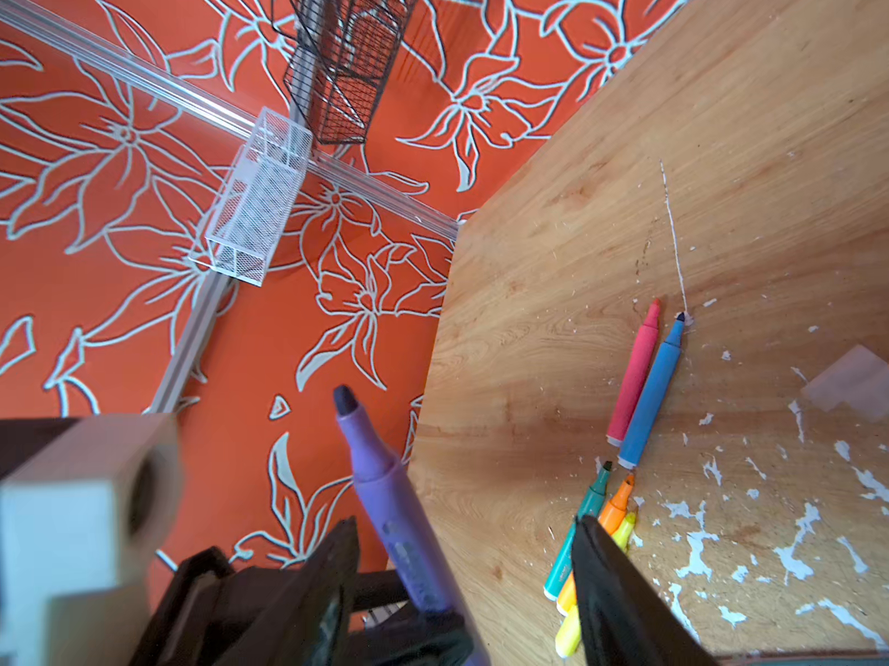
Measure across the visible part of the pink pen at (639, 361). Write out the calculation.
Actual span ≈ 12.2 cm
Opposite edges: (613, 445), (658, 300)
Span in pixels = √((658 - 613)² + (445 - 300)²) = 152 px
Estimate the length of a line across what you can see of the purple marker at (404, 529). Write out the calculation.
Actual span ≈ 1.5 cm
Opposite edges: (381, 540), (427, 519)
Span in pixels = √((427 - 381)² + (540 - 519)²) = 51 px
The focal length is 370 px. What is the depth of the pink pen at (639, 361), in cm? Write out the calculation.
Depth = focal length · actual span / span in pixels = 370 · 12.2 / 152 = 29.7 cm
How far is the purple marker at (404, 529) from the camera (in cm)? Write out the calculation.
Depth = focal length · actual span / span in pixels = 370 · 1.5 / 51 = 10.9 cm
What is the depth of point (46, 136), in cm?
61.9
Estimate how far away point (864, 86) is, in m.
0.240
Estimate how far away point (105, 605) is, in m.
0.099
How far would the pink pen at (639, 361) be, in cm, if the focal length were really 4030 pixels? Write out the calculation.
Depth = focal length · actual span / span in pixels = 4030 · 12.2 / 152 = 323.5 cm
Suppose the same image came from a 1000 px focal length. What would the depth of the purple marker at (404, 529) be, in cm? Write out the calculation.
Depth = focal length · actual span / span in pixels = 1000 · 1.5 / 51 = 29.4 cm
